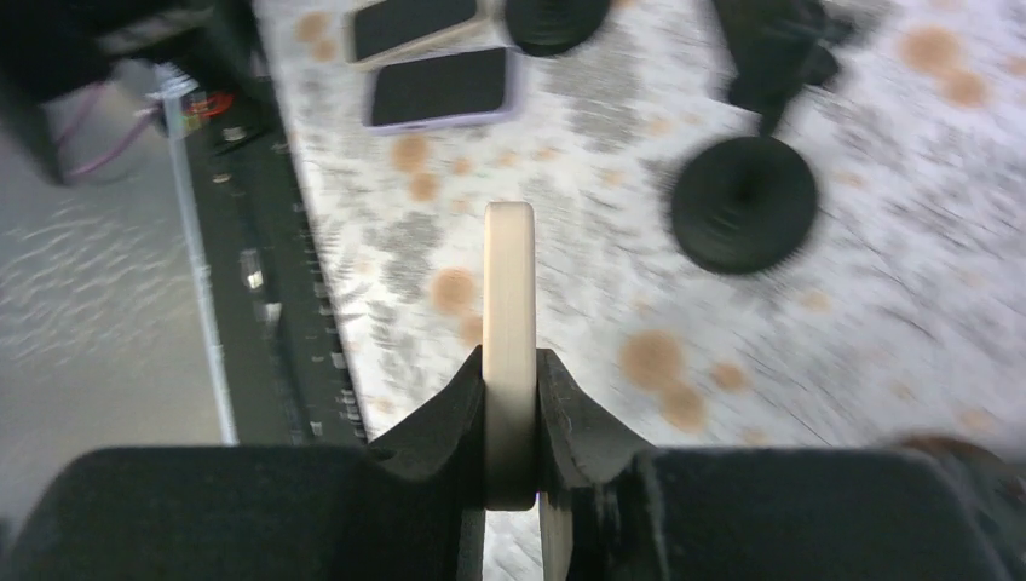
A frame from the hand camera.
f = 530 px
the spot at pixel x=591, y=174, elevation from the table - 0.0 inches
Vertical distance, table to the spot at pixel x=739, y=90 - 8.2 inches
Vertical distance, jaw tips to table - 10.2 inches
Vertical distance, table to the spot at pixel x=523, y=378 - 11.4 inches
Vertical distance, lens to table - 15.8 inches
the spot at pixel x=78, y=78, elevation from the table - 9.4 inches
